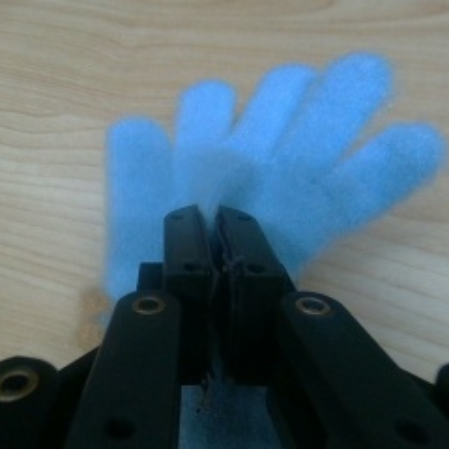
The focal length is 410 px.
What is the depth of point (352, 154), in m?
0.148
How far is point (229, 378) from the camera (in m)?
0.083
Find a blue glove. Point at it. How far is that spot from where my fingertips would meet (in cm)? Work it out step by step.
Where the fingertips would meet: at (197, 255), depth ≈ 11.2 cm
Blue glove: at (270, 163), depth ≈ 15.1 cm
Ahead = object depth − fingertip depth = 15.1 − 11.2 = 3.9 cm
Right of the fingertips ≈ 3.0 cm
Down from the fingertips ≈ -3.1 cm
Total distance = √(ahead² + right² + down²) = √(3.9² + 3.0² + (-3.1)²) = 5.8 cm
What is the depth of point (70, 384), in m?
0.064
